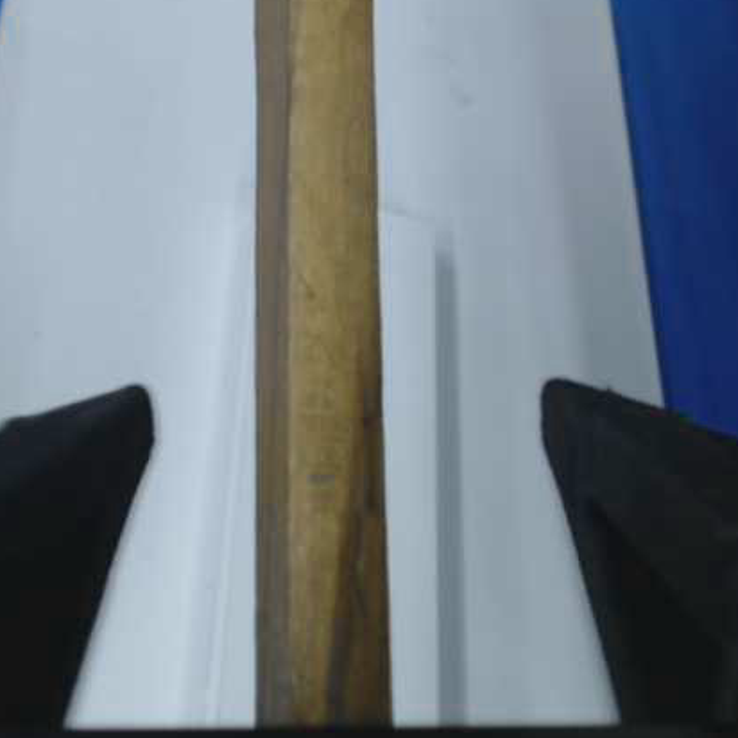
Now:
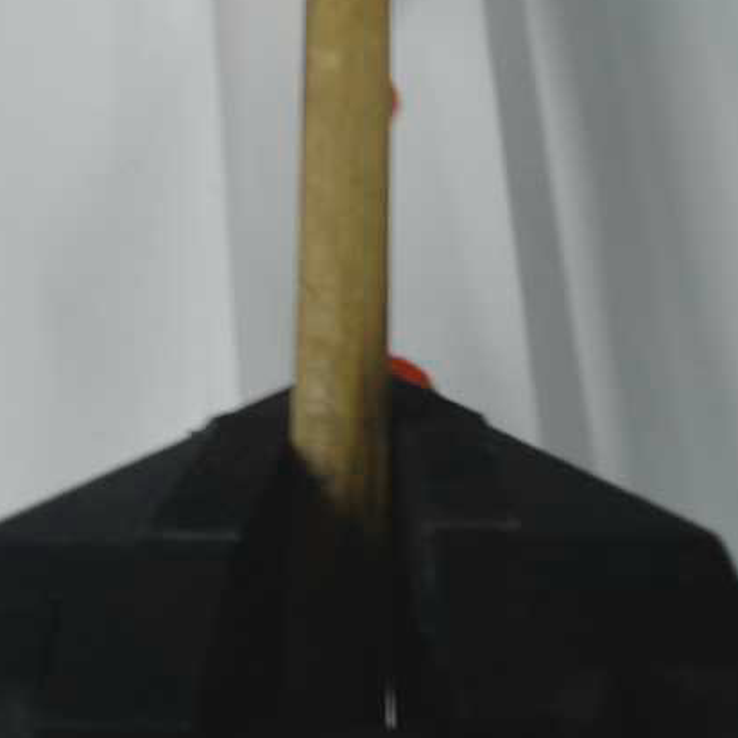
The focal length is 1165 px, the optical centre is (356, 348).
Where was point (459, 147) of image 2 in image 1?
[414, 577]
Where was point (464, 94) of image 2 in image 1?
[423, 535]
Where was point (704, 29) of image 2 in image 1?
hidden
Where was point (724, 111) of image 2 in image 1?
hidden
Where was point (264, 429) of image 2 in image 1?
on the gripper
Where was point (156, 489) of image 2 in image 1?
on the gripper
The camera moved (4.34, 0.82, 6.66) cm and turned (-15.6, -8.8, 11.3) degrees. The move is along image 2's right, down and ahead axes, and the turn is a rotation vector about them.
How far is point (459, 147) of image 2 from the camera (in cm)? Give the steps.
Same point in image 1: (414, 577)
Lens distortion: small
Without the rotation = (414, 577) rotated by (15.6, 8.8, -11.3) degrees = (607, 226)
Shift in x = 607 - 459 = 148 px
Pixels from centre = 607 - 356 = 251 px
Depth = (focal length × move right - pixels from centre × move ahead) / shift = (1165 × 4.34 - 251 × 6.66) / 148 = (5056.1 - 1671.66) / 148 = 3384.44 / 148 = 22.9 cm
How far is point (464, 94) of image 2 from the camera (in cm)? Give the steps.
Same point in image 1: (423, 535)
Lens distortion: small
Without the rotation = (423, 535) rotated by (15.6, 8.8, -11.3) degrees = (609, 183)
Shift in x = 609 - 464 = 145 px
Pixels from centre = 609 - 356 = 253 px
Depth = (focal length × move right - pixels from centre × move ahead) / shift = (1165 × 4.34 - 253 × 6.66) / 145 = (5056.1 - 1684.98) / 145 = 3371.12 / 145 = 23.2 cm
